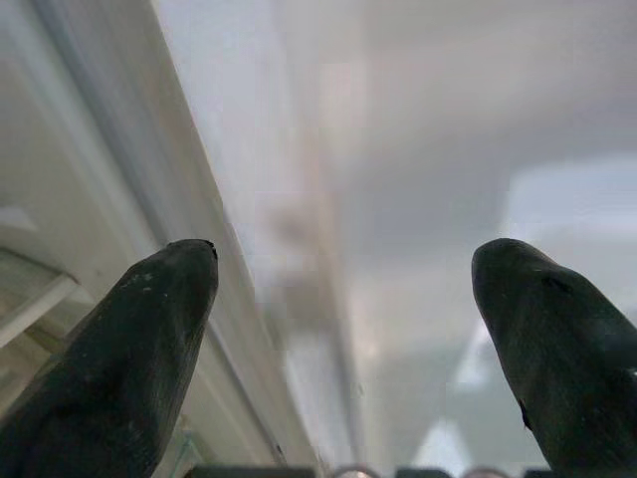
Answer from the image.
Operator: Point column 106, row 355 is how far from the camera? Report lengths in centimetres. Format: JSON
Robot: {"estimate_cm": 6.0}
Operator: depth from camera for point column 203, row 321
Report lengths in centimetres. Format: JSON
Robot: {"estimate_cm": 9.1}
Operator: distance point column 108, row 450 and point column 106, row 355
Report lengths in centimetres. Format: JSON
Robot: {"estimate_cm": 1.4}
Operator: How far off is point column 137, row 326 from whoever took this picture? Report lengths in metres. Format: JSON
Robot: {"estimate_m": 0.066}
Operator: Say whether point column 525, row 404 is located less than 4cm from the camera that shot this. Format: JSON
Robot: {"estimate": false}
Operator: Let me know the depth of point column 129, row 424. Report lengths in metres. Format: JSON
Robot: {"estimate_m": 0.062}
